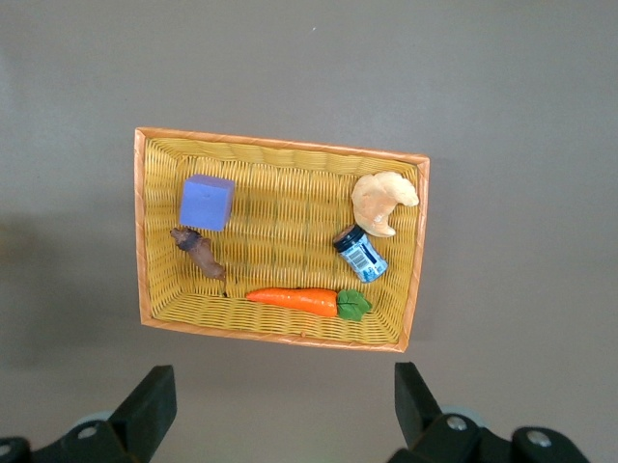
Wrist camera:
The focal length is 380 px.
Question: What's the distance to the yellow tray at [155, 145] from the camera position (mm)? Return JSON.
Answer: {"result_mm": 502}

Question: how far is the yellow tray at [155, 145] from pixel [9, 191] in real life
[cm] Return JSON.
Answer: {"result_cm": 27.8}

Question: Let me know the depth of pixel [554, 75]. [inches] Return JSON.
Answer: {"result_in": 20.8}

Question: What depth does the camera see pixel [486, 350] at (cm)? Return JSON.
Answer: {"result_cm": 61.1}

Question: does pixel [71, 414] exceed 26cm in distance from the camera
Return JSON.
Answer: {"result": true}

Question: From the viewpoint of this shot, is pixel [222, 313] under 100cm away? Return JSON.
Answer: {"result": true}

